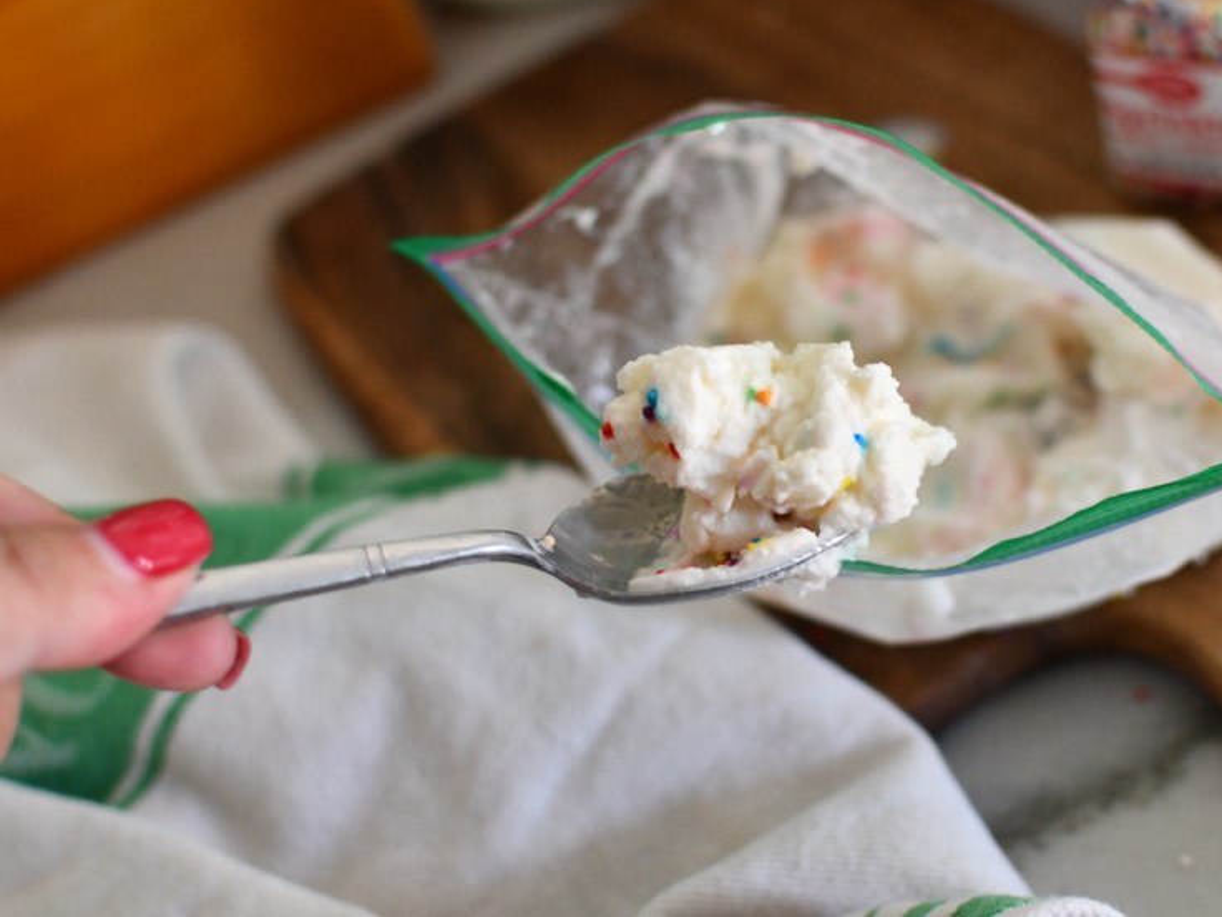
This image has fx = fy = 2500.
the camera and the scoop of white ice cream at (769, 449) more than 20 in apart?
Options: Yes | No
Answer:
No
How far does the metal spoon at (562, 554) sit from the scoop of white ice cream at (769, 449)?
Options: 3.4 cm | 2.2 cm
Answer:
3.4 cm
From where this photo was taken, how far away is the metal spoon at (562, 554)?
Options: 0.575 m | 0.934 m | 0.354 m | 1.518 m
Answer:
0.354 m
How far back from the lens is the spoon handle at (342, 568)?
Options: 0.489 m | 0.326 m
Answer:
0.326 m
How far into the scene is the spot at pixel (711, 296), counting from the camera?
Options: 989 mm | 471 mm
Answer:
471 mm
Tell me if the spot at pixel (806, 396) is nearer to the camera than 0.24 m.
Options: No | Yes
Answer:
No
